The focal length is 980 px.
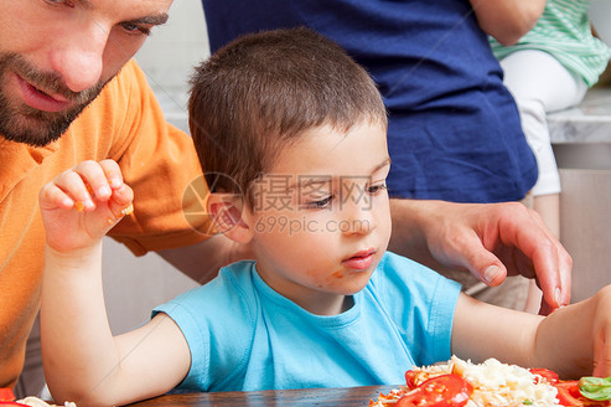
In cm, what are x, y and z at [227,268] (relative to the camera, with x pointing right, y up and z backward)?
(-9, -7, -112)

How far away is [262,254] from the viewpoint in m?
1.08

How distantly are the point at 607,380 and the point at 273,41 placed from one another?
51 centimetres

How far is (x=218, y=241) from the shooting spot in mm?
1367

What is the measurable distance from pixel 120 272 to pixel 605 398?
2.83 feet

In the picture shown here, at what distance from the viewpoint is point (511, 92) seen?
5.13ft

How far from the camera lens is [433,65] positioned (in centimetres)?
131

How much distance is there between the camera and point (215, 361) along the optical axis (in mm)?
1041

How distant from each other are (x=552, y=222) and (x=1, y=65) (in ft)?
3.11

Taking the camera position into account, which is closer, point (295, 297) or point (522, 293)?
point (295, 297)

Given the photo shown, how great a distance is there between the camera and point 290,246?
3.37 ft

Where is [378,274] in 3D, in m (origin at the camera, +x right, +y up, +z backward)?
(0.09, -0.08, -1.15)

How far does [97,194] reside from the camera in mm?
833

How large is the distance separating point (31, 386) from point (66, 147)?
2.04ft

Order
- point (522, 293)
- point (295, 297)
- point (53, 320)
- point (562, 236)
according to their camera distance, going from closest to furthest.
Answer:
point (53, 320) < point (295, 297) < point (522, 293) < point (562, 236)

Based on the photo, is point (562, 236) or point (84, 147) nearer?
point (84, 147)

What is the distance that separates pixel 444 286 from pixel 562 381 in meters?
0.27

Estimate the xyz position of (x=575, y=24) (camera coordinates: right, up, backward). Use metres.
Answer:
(0.51, 0.34, -1.88)

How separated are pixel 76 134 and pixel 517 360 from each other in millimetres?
589

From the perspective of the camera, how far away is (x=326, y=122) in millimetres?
1014

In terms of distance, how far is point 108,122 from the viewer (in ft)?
4.14

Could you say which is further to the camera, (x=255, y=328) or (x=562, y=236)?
(x=562, y=236)

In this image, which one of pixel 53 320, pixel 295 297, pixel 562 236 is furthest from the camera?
pixel 562 236
